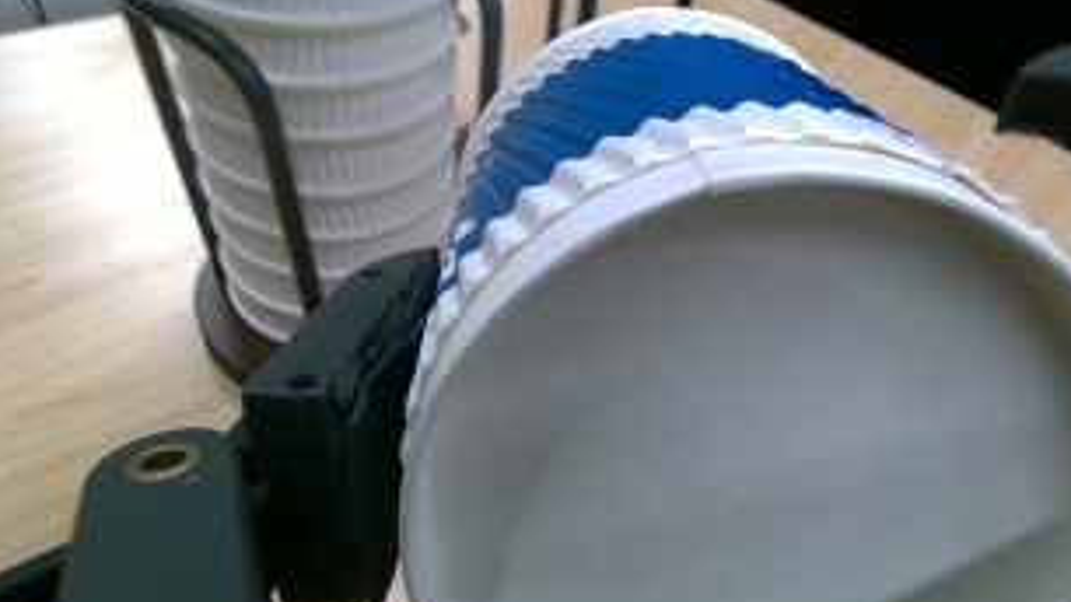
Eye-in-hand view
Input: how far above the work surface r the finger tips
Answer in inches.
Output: The drop is 5.3 inches.
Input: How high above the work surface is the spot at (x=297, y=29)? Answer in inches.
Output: It's 5.0 inches up.
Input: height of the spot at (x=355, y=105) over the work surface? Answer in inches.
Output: Its height is 4.2 inches.
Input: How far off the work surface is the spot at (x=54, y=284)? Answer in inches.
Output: Its height is 0.0 inches.
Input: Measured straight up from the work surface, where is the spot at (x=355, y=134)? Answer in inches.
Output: Its height is 3.8 inches.
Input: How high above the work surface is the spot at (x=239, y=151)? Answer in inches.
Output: Its height is 3.5 inches.
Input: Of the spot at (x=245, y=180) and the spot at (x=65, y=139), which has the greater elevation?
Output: It's the spot at (x=245, y=180).
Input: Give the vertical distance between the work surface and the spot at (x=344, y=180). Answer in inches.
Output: Its height is 3.3 inches.
